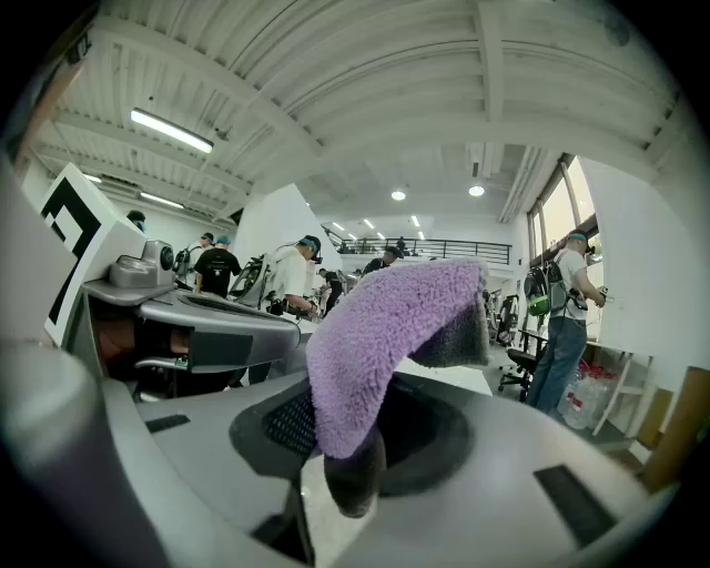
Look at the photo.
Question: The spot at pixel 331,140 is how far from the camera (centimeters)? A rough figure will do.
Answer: 159 centimeters

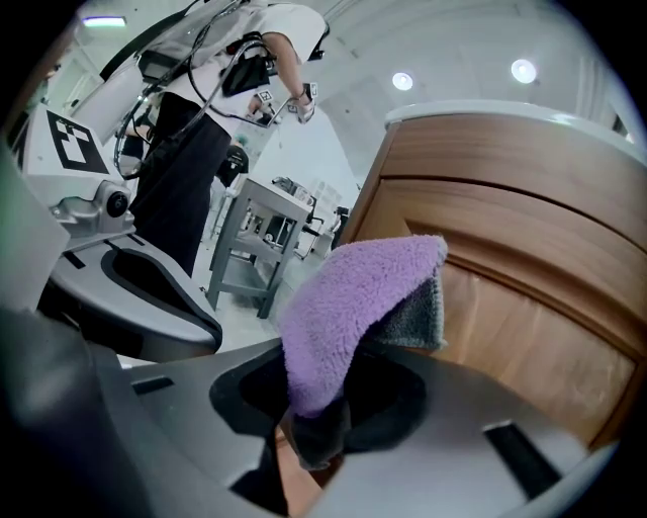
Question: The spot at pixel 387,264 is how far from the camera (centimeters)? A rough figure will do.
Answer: 6 centimeters

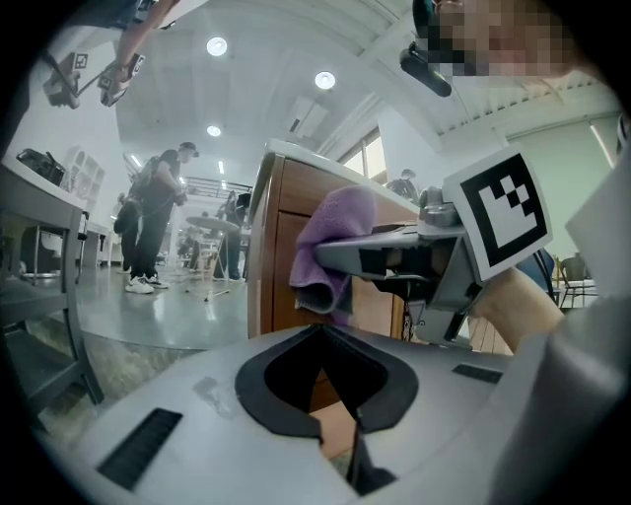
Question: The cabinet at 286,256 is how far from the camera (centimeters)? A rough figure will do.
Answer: 16 centimeters

